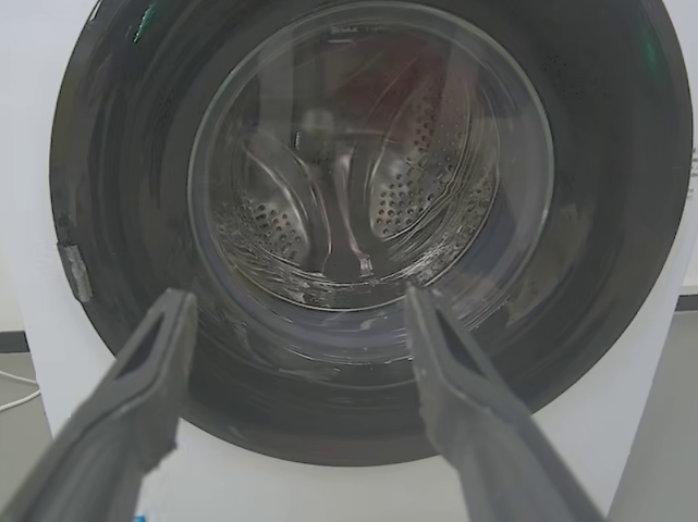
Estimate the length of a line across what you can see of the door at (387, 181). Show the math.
True span ≈ 48.7 cm
Opposite edges: (49, 181), (687, 181)
Span in pixels = 687 - 49 = 638 px
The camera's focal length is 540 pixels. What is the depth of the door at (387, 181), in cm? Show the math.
Distance from the camera = focal length × true span / span in pixels = 540 × 48.7 / 638 = 41.2 cm
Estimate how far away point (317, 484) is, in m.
0.567
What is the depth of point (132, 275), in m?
0.428
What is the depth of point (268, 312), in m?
0.514
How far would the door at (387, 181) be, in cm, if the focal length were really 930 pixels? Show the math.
Distance from the camera = focal length × true span / span in pixels = 930 × 48.7 / 638 = 71.0 cm
